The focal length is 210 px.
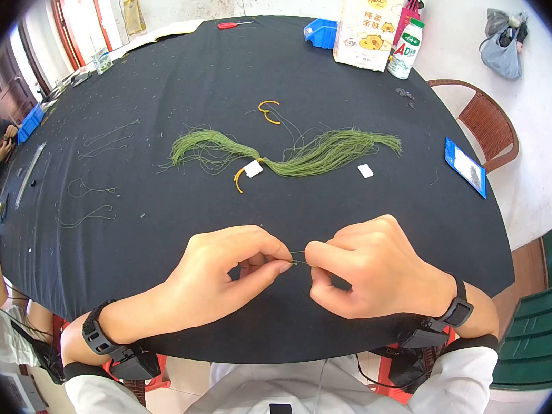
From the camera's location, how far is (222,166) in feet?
0.90

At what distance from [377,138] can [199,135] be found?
285 millimetres

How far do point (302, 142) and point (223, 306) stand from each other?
24.0 centimetres

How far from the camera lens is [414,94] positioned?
392mm

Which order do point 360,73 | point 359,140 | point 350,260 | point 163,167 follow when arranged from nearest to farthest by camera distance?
point 350,260 → point 163,167 → point 359,140 → point 360,73

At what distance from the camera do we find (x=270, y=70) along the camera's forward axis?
0.39 m

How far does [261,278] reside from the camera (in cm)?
15.6

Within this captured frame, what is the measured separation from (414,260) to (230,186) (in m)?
0.22

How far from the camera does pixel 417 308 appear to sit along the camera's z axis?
5.17 inches

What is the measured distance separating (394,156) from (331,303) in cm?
26.5

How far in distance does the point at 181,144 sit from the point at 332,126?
0.778 ft

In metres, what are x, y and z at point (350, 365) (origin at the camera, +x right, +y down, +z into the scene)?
(0.154, 0.329, 0.330)

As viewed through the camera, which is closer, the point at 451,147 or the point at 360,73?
the point at 451,147

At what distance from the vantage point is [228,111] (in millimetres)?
326

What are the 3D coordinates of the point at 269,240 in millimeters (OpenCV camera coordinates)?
(-5, 25, 158)

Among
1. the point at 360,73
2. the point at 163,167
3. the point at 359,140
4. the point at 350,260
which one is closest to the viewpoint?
the point at 350,260

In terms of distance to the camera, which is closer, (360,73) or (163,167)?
(163,167)

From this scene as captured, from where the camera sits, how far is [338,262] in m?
0.13

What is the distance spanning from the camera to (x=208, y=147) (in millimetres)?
287

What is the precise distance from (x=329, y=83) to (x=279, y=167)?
0.839ft

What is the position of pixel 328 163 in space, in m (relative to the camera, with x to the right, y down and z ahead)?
(0.072, -0.060, 0.282)

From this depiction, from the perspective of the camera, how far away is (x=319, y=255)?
5.70 inches

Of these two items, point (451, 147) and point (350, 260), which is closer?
point (350, 260)
